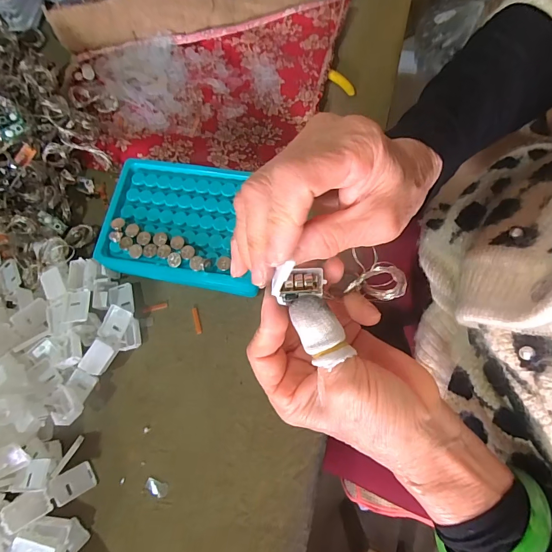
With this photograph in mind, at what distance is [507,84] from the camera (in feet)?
0.783

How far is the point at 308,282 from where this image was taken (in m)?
0.197

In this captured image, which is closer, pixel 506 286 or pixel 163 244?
pixel 506 286

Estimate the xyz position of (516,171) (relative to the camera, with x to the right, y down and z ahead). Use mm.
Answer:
(223, -97, 330)

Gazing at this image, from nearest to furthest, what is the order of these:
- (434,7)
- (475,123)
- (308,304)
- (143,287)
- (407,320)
1. (308,304)
2. (475,123)
3. (143,287)
4. (407,320)
5. (434,7)

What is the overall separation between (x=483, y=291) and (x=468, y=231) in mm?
112

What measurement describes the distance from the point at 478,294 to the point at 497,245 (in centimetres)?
3.5

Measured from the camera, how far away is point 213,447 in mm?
269

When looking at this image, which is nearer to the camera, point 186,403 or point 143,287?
point 186,403

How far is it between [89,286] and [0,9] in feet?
1.144

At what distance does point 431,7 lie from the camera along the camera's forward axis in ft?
3.844

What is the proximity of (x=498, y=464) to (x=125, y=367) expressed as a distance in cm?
27.3

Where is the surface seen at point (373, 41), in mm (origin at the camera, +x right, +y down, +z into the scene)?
(103, -247, 375)

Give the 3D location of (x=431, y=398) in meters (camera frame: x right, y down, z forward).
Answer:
(0.089, 0.070, 0.203)

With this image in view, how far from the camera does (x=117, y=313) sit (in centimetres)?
29.0

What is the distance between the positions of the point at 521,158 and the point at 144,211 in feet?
1.174

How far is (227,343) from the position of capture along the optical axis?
29.0cm

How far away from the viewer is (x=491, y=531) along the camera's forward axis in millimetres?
195

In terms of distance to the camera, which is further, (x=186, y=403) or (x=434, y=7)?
(x=434, y=7)

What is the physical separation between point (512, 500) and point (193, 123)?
0.384 m

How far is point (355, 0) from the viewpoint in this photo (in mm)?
395

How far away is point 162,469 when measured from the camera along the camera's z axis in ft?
0.871

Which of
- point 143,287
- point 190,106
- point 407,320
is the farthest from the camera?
point 407,320
